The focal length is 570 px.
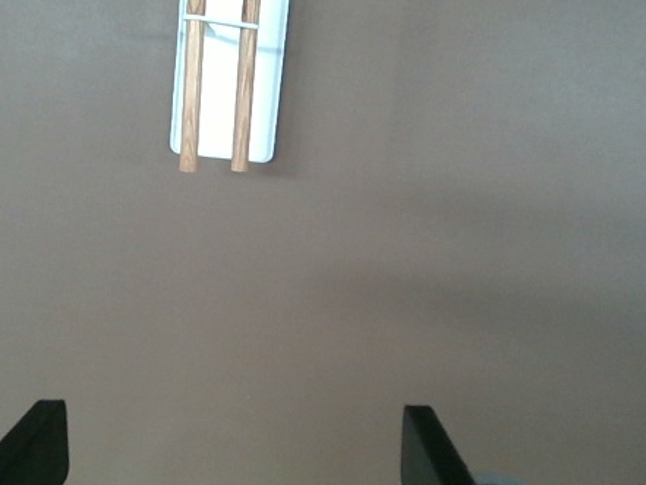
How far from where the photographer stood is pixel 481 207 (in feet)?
1.975

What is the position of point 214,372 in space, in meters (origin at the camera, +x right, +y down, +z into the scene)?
(-0.122, 0.146, 0.634)

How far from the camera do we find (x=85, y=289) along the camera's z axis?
0.604m

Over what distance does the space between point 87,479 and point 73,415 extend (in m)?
0.085

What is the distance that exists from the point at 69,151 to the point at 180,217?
0.135m

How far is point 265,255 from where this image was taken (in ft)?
1.984

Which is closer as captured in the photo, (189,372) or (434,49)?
(434,49)

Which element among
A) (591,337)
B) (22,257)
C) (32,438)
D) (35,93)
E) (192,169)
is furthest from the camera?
(591,337)

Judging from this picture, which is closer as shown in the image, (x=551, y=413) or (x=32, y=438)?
(x=32, y=438)

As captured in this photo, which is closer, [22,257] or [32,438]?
[32,438]

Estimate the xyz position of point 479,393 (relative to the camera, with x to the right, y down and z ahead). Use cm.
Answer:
(17.2, 16.7, 65.2)

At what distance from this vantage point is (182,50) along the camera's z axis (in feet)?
1.796

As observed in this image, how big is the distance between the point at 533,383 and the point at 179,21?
1.766ft

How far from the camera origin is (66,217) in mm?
584

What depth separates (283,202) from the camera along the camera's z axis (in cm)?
59.2

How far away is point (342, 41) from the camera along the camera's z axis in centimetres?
55.6

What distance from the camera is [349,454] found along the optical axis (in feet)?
2.179

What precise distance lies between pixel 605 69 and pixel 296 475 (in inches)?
21.49

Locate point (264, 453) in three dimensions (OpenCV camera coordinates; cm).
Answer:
(-6.9, 24.4, 66.0)

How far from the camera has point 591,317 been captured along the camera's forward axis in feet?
2.085

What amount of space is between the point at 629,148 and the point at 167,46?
1.557ft

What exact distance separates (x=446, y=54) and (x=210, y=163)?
259 mm

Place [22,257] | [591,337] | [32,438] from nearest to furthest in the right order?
[32,438], [22,257], [591,337]
